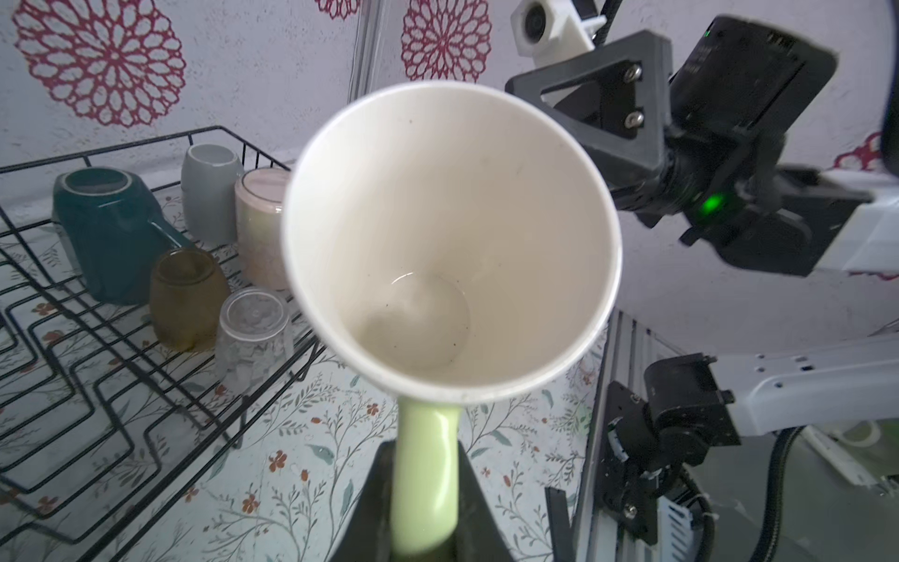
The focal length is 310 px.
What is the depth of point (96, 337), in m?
0.308
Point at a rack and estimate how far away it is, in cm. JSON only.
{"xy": [117, 408], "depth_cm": 28.2}
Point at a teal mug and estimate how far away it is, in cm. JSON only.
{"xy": [107, 211], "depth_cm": 27.0}
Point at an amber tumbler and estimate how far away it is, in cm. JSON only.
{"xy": [188, 284], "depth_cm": 28.4}
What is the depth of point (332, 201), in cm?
8.4
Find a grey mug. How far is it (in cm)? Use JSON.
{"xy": [213, 168], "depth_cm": 36.3}
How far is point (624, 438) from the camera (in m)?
0.403
